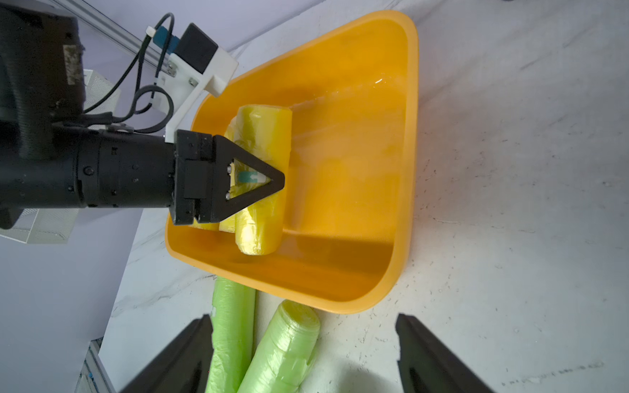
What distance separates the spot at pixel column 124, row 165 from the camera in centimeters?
17.8 cm
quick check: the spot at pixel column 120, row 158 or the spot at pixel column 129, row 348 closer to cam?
the spot at pixel column 120, row 158
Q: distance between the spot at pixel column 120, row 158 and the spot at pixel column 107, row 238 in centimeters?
59.1 cm
